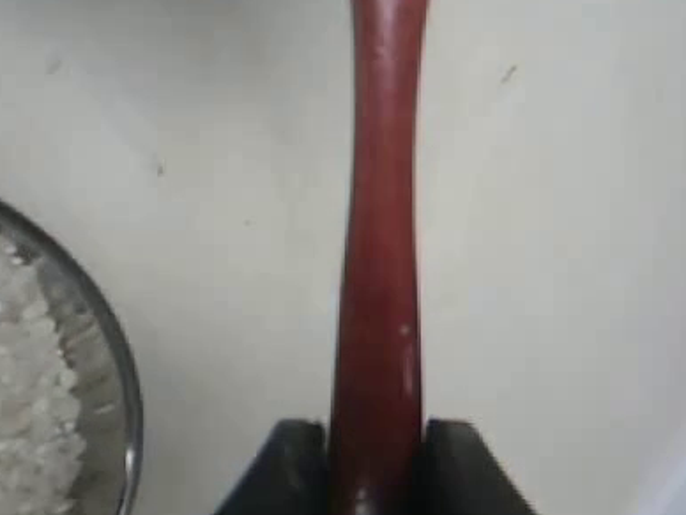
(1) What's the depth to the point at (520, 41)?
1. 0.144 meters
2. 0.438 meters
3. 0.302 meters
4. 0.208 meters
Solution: 3
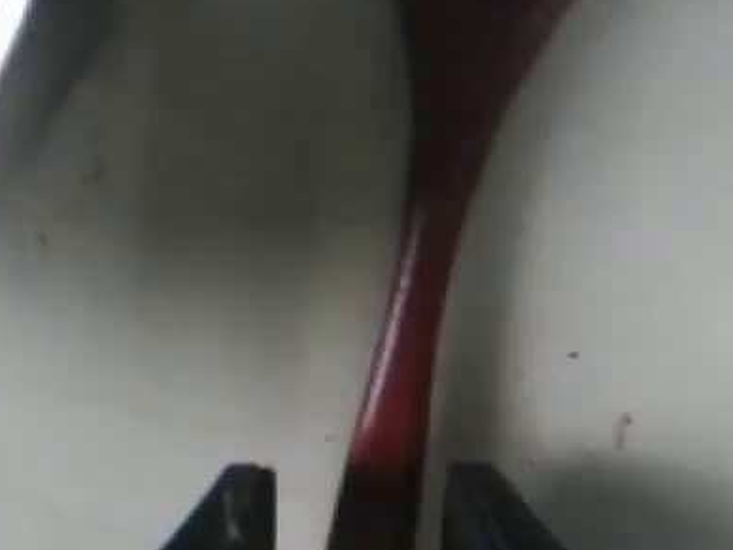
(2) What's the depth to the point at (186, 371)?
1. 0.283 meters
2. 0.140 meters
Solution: 2
